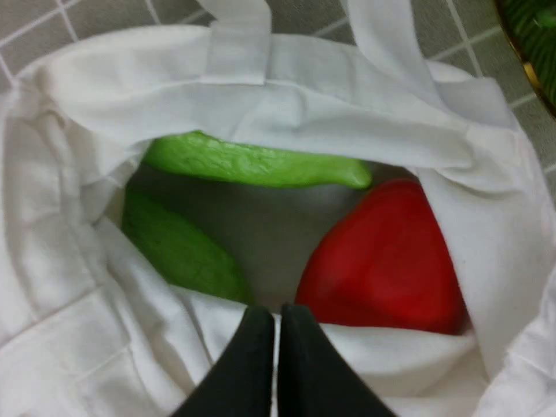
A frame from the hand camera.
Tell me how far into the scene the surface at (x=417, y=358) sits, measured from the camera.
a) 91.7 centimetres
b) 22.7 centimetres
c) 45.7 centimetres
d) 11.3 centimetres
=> b
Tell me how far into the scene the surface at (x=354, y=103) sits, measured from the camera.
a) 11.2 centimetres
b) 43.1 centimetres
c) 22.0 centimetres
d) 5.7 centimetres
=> c
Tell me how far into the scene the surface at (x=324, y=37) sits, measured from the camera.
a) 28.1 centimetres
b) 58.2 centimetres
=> a
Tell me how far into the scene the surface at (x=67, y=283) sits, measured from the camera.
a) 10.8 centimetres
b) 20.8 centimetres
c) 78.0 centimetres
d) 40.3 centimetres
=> b
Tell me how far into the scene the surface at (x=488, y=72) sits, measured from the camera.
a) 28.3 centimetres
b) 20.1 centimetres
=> a
